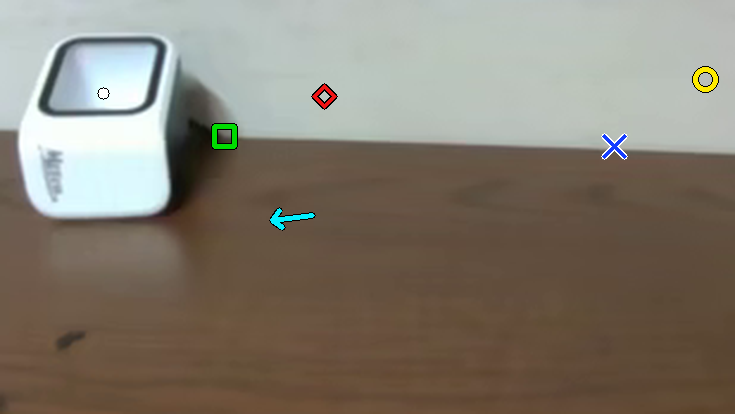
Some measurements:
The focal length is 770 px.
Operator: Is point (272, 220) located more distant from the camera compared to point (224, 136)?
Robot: Nope
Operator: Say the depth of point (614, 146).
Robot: 59.5 cm
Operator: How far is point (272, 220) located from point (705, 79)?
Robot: 33.5 cm
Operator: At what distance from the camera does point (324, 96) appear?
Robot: 60.8 cm
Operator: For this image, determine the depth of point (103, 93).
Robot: 52.1 cm
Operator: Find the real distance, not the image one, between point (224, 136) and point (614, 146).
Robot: 30.8 cm
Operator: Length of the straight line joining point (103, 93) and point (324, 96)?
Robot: 16.1 cm
